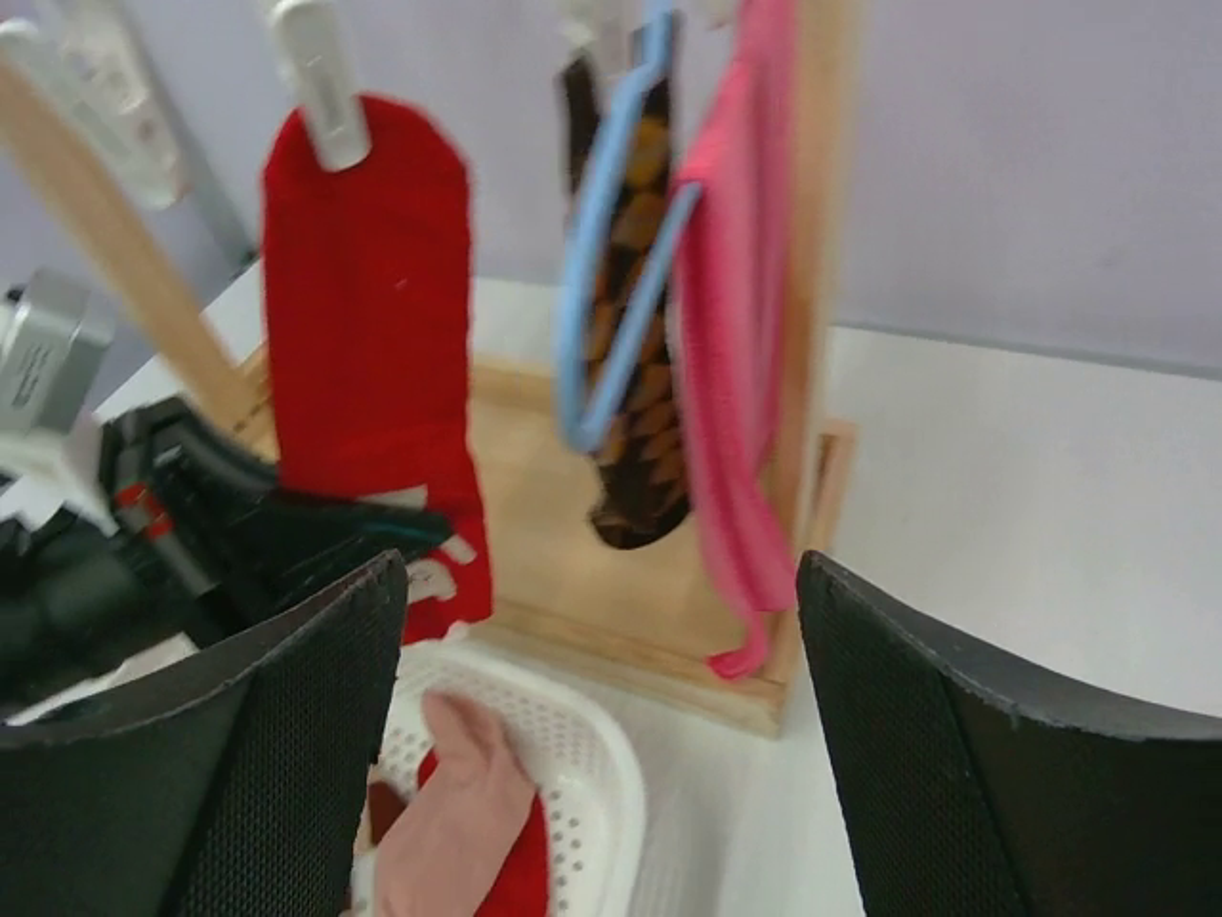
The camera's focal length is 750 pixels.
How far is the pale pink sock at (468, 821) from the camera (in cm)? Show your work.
True span ≈ 6.8 cm
Edges: (411, 804), (517, 836)
Apparent span = √((517 - 411)² + (836 - 804)²) = 111 px
Depth = focal length × true span / apparent span = 750 × 6.8 / 111 = 45.9 cm
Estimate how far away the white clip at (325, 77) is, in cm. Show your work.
True span ≈ 1.6 cm
Edges: (293, 87), (349, 70)
Apparent span = √((349 - 293)² + (87 - 70)²) = 59 px
Depth = focal length × true span / apparent span = 750 × 1.6 / 59 = 20.3 cm
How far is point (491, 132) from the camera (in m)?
0.729
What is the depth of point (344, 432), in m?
0.288
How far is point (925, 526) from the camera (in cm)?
56.0
